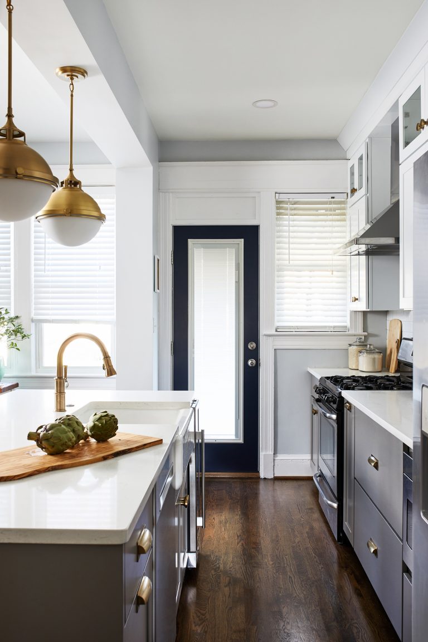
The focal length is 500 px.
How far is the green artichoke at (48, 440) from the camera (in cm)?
142.9
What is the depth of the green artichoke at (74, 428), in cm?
150.2
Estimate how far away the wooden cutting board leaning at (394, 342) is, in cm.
366.2
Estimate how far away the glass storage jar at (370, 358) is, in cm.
363.9
